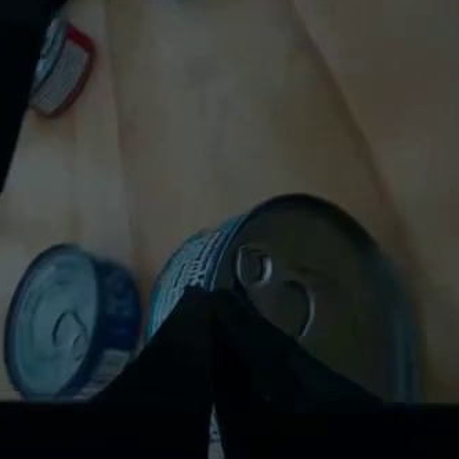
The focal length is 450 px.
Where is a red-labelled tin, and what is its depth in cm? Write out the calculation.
Location: (68, 49)
Edges: (50, 116), (75, 27)
Span in the image = √((75 − 50)² + (116 − 27)²) = 92 px
True span ≈ 7.3 cm
Distance from the camera = focal length × true span / span in the image = 450 × 7.3 / 92 = 35.7 cm
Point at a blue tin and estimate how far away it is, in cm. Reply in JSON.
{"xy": [73, 310], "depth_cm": 22.7}
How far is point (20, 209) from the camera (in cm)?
35.3
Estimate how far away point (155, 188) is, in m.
0.256
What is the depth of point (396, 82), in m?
0.179
